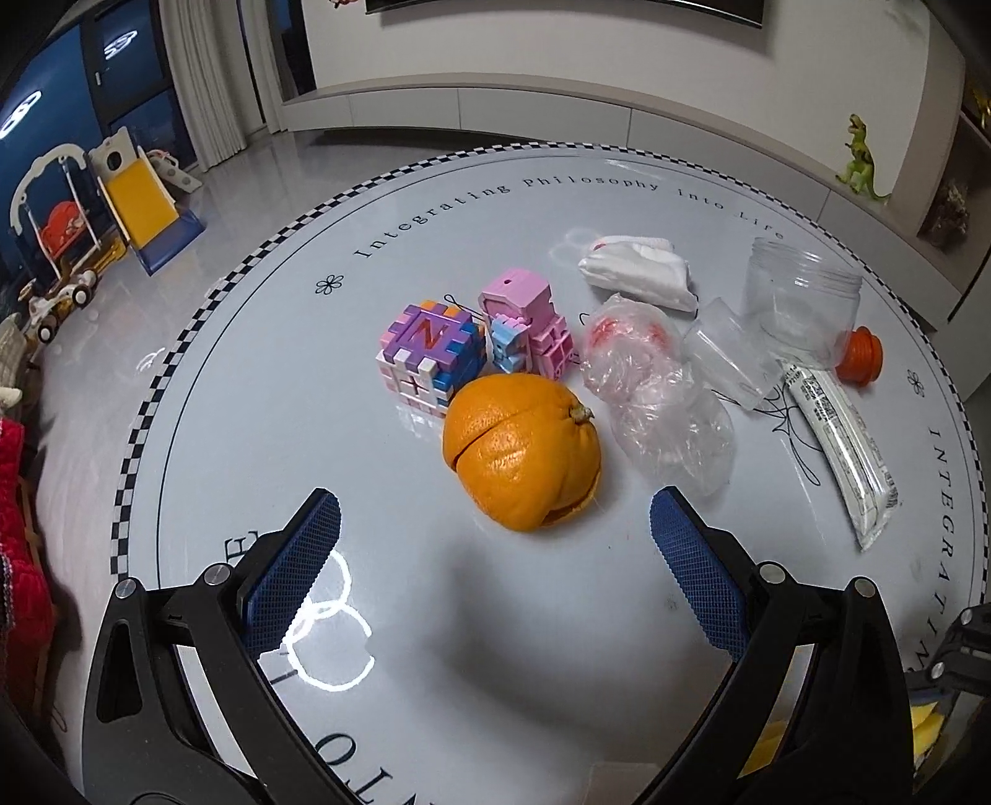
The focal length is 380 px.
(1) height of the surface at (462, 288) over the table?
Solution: 0.0 inches
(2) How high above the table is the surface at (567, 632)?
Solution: 0.0 inches
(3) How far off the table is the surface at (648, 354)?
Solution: 1.6 inches
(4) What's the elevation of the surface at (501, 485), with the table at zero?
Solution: 1.4 inches
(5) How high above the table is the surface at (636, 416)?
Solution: 1.3 inches
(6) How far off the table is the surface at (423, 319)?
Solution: 1.5 inches
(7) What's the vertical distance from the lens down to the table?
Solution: 6.4 inches
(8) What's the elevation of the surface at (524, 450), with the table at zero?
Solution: 1.7 inches
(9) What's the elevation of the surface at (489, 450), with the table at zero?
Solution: 1.6 inches
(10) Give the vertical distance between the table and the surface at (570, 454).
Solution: 1.5 inches
